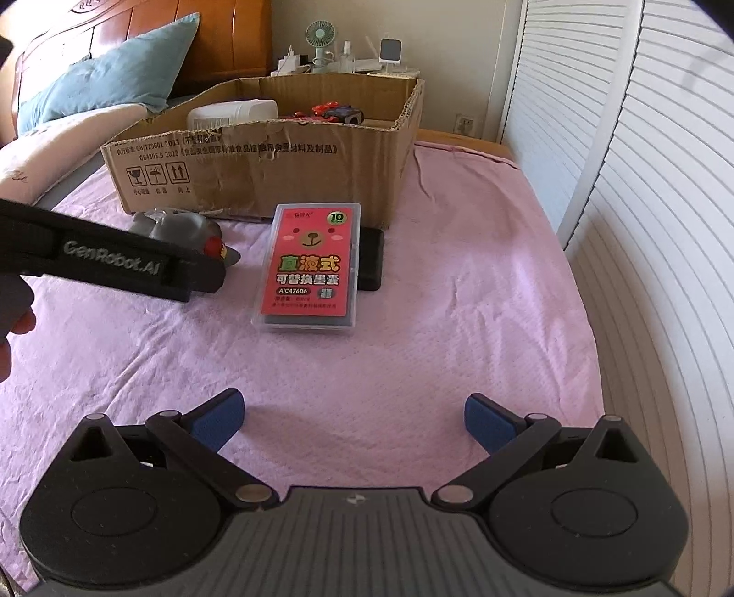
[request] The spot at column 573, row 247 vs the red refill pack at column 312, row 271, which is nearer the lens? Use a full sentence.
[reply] Between the spot at column 573, row 247 and the red refill pack at column 312, row 271, the lens is nearest to the red refill pack at column 312, row 271.
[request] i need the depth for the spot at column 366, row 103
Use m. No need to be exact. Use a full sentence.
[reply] From the lens, the spot at column 366, row 103 is about 0.37 m away.
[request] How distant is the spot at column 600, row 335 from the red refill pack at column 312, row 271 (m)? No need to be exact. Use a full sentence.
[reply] Measured in 3D, the distance from the red refill pack at column 312, row 271 to the spot at column 600, row 335 is 0.44 m.
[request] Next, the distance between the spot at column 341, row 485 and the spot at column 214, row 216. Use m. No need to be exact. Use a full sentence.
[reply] In the real scene, the spot at column 341, row 485 and the spot at column 214, row 216 are separated by 0.22 m, point to point.
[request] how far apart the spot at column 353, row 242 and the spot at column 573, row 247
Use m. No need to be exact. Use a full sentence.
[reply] Going straight from the spot at column 353, row 242 to the spot at column 573, row 247 covers 0.50 m.
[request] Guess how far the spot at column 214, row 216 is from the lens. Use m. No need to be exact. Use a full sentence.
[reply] The z-distance from the camera to the spot at column 214, row 216 is 0.25 m.
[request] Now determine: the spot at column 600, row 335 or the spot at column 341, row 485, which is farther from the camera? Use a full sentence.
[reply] Looking at the spot at column 600, row 335 and the spot at column 341, row 485, the one further back is the spot at column 600, row 335.
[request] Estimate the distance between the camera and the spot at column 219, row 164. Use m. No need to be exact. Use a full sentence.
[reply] The distance between the lens and the spot at column 219, row 164 is 0.21 m.
